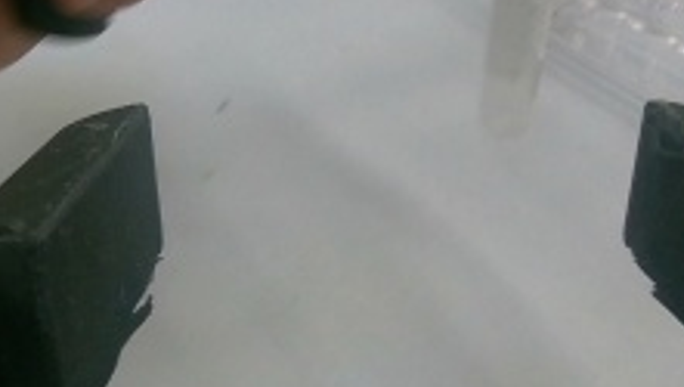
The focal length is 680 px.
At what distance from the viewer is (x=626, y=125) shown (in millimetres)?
268

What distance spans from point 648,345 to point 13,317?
0.191 metres

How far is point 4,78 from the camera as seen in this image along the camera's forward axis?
32.0 centimetres

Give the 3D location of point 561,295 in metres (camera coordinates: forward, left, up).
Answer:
(0.221, -0.072, -0.033)

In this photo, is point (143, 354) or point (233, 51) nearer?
point (143, 354)

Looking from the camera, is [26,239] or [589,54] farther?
[589,54]

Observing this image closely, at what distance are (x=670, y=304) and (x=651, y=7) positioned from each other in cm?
20.1

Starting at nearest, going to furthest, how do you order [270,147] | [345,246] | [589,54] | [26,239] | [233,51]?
1. [26,239]
2. [345,246]
3. [270,147]
4. [589,54]
5. [233,51]

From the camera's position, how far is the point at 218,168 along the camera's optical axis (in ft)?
0.888

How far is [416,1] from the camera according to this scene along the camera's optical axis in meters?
0.337

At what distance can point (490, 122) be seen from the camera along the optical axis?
27.6 centimetres

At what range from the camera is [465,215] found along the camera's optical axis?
0.805 feet

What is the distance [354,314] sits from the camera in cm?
22.3

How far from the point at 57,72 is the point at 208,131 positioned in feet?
0.305

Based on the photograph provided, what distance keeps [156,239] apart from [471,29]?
0.250 m

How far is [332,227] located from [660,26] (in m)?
0.151

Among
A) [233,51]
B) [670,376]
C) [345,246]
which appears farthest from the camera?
[233,51]

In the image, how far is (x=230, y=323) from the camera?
0.737 feet

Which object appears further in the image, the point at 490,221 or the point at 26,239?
the point at 490,221

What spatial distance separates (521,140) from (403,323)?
0.310 feet

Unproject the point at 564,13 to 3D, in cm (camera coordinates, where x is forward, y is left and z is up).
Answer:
(29.5, -10.0, 8.0)

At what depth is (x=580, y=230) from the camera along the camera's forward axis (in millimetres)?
237

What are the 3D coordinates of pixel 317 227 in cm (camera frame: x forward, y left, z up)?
(24.7, 0.9, -1.2)
